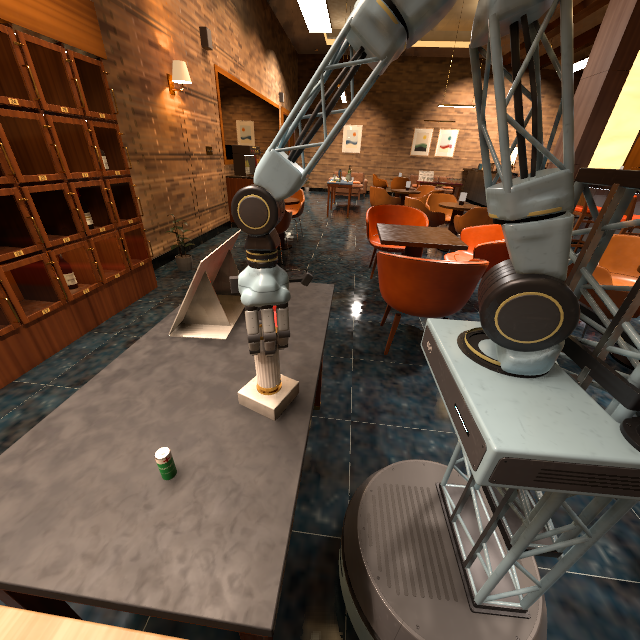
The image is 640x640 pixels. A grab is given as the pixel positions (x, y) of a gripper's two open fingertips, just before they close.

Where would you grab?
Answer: [[152, 470], [179, 456]]

